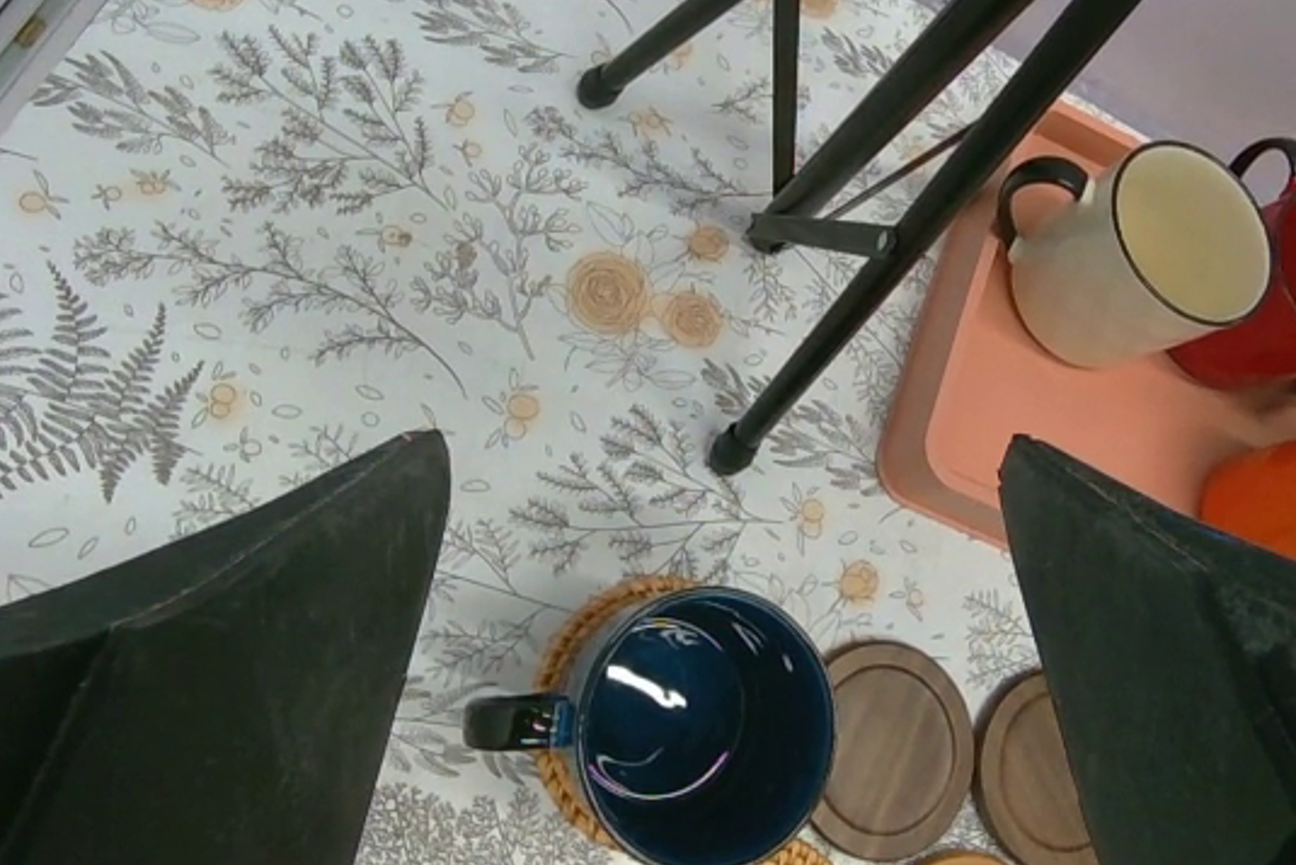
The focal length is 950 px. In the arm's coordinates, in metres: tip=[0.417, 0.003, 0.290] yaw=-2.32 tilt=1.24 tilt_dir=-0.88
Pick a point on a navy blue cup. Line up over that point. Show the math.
Navy blue cup: pixel (691, 718)
Spot straight below the gripper: (509, 592)
Offset right in the image ≈ 0.075 m
Offset up in the image ≈ -0.048 m
Image right, in the arm's axes = (cos(yaw), sin(yaw)) = (cos(-2.32), sin(-2.32)) = (-0.681, -0.732)
Image up, in the arm's axes = (-sin(yaw), cos(yaw)) = (0.732, -0.681)
Move = offset right · image right + offset up · image up = 0.075 · (-0.681, -0.732) + (-0.048) · (0.732, -0.681) = (-0.086, -0.022) m
Goal = tip + move = (0.417, 0.003) + (-0.086, -0.022) = (0.331, -0.019) m
Length of the move = √((-0.086)² + (-0.022)²) = 0.089 m
Already lined up (within 0.02 m)? 0.089 ≥ 0.02, so no
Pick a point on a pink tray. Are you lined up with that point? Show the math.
Pink tray: pixel (977, 386)
Spot straight below the gripper: (509, 592)
Offset right in the image ≈ 0.214 m
Offset up in the image ≈ 0.103 m
Image right, in the arm's axes = (cos(yaw), sin(yaw)) = (cos(-2.32), sin(-2.32)) = (-0.681, -0.732)
Image up, in the arm's axes = (-sin(yaw), cos(yaw)) = (0.732, -0.681)
Move = offset right · image right + offset up · image up = 0.214 · (-0.681, -0.732) + 0.103 · (0.732, -0.681) = (-0.070, -0.227) m
Goal = tip + move = (0.417, 0.003) + (-0.070, -0.227) = (0.347, -0.224) m
Length of the move = √((-0.070)² + (-0.227)²) = 0.238 m
Lined up (within 0.02 m)? 0.238 ≥ 0.02, so no
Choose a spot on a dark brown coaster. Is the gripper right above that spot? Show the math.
Dark brown coaster: pixel (902, 774)
Spot straight below the gripper: (509, 592)
Offset right in the image ≈ 0.173 m
Offset up in the image ≈ -0.071 m
Image right, in the arm's axes = (cos(yaw), sin(yaw)) = (cos(-2.32), sin(-2.32)) = (-0.681, -0.732)
Image up, in the arm's axes = (-sin(yaw), cos(yaw)) = (0.732, -0.681)
Move = offset right · image right + offset up · image up = 0.173 · (-0.681, -0.732) + (-0.071) · (0.732, -0.681) = (-0.170, -0.078) m
Goal = tip + move = (0.417, 0.003) + (-0.170, -0.078) = (0.247, -0.075) m
Length of the move = √((-0.170)² + (-0.078)²) = 0.187 m
Lined up (within 0.02 m)? 0.187 ≥ 0.02, so no
